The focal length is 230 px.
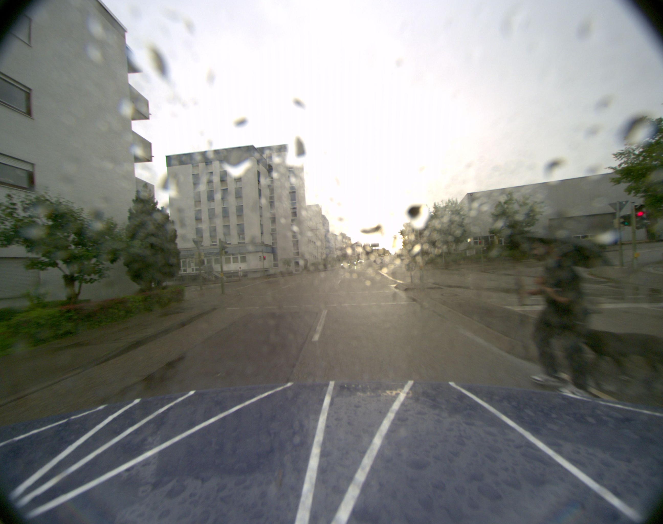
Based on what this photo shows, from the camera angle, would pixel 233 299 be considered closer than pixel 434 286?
Yes

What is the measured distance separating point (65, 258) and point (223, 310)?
186 inches

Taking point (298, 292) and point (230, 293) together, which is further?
point (230, 293)

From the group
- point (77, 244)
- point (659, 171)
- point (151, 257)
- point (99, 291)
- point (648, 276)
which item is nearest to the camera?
point (77, 244)

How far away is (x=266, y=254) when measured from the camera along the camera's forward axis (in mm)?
37425

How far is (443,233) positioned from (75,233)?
39723 mm

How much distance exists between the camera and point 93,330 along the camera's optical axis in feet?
19.6

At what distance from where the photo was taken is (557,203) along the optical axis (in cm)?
3778

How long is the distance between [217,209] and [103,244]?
30.3 metres

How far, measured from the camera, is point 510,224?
32.1 meters

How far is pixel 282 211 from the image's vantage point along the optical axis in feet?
130

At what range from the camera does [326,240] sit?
2538 inches

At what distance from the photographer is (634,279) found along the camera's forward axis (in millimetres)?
10565

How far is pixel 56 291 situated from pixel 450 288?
17.1 m

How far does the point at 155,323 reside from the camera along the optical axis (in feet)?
22.8

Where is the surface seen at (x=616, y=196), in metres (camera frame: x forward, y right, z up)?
(35.48, 43.21, 10.32)

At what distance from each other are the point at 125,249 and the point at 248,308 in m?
4.74

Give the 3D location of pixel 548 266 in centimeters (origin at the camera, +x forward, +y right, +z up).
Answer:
(243, 225, -2)

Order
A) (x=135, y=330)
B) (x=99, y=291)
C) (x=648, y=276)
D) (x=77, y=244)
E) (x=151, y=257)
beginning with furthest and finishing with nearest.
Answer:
(x=648, y=276) > (x=99, y=291) > (x=151, y=257) > (x=77, y=244) > (x=135, y=330)

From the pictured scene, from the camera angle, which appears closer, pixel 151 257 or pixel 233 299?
pixel 151 257

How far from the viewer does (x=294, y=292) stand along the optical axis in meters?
13.3

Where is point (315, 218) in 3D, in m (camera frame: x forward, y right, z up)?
(65.20, -4.87, 12.86)

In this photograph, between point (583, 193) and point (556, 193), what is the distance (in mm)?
3265
